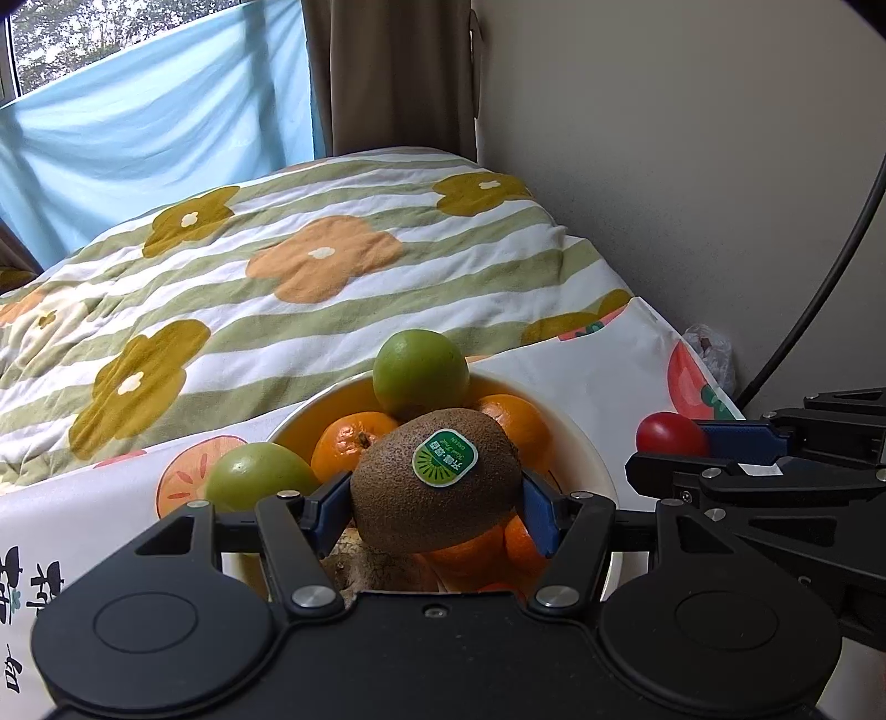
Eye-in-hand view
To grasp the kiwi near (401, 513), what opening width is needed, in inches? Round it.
2 inches

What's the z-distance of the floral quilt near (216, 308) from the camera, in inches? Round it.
25 inches

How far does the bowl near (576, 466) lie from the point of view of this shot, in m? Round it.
0.22 metres

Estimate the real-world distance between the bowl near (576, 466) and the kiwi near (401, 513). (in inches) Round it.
5 inches

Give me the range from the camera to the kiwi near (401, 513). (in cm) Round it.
12 centimetres

